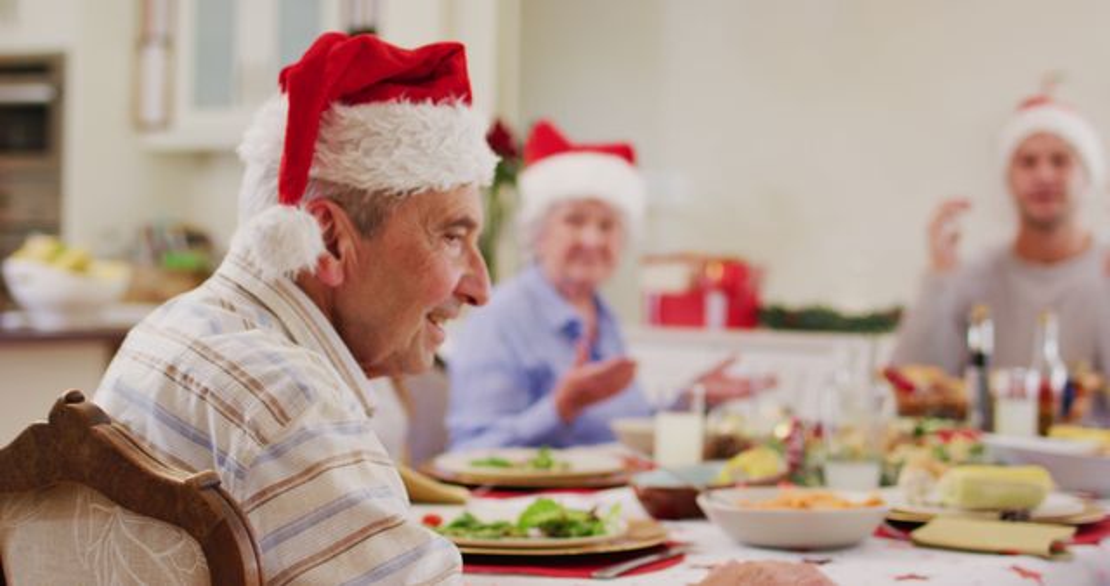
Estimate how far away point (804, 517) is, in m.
1.418
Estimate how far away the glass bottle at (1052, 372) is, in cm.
260.9
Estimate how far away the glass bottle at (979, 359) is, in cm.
262.3
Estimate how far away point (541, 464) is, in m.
2.009
